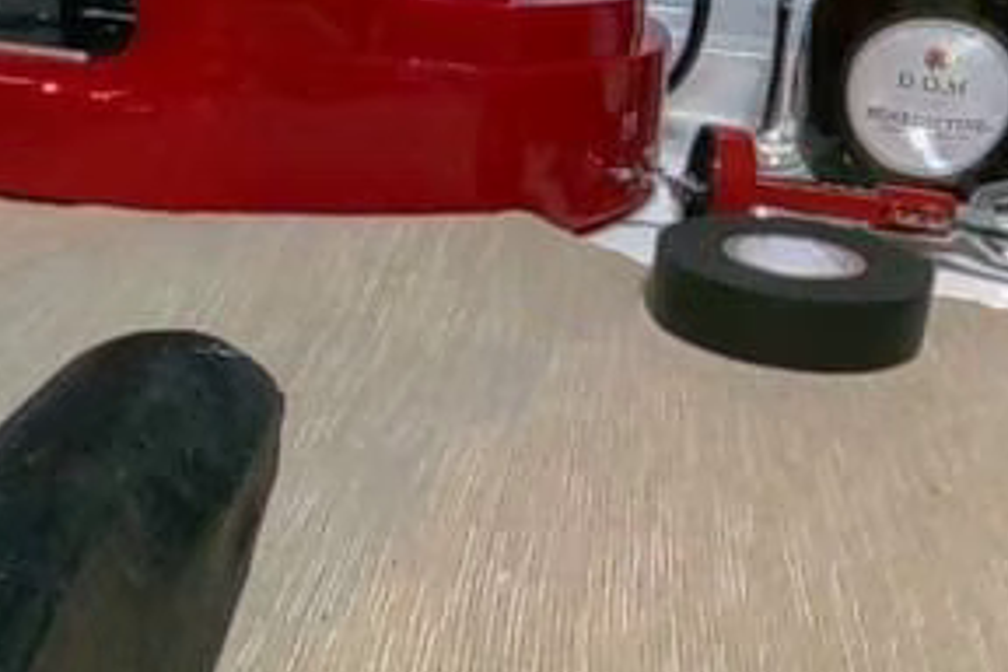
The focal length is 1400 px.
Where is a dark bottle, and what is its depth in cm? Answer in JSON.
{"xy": [950, 29], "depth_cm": 44.4}
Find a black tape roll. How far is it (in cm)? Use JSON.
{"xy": [792, 292], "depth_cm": 31.6}
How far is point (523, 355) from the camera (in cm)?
30.4
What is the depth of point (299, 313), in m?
0.317
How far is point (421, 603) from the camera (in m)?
0.209
